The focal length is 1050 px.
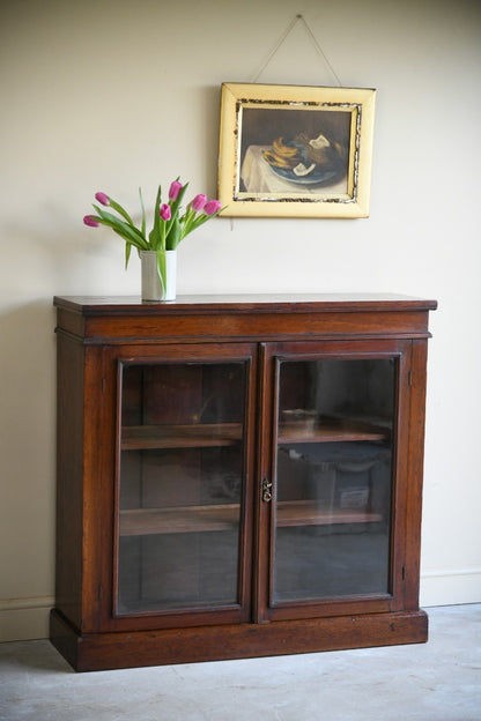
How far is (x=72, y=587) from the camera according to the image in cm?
350

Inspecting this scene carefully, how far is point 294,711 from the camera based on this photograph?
317 cm

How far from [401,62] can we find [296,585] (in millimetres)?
1948

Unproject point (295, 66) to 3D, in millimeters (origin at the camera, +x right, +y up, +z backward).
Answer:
(198, 1058, -3783)

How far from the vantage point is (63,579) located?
3633 millimetres

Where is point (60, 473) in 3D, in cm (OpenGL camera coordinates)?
(-62, -39, -363)

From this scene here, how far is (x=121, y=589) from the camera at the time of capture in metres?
3.44

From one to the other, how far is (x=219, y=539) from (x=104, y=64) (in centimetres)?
166

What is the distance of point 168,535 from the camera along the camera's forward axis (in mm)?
3475

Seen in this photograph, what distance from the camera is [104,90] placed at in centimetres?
360

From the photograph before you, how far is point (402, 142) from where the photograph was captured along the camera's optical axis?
13.0ft

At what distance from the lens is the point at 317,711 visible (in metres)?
3.18

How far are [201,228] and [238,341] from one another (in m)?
0.54

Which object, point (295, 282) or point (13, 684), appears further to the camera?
point (295, 282)

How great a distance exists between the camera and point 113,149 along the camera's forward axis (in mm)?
3637

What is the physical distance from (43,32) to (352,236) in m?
1.32

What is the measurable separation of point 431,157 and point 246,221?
30.6 inches

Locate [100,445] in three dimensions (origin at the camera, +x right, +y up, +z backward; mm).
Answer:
(-449, -271, -3359)

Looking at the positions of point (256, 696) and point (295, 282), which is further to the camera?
point (295, 282)

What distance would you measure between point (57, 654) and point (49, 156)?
1.69 metres
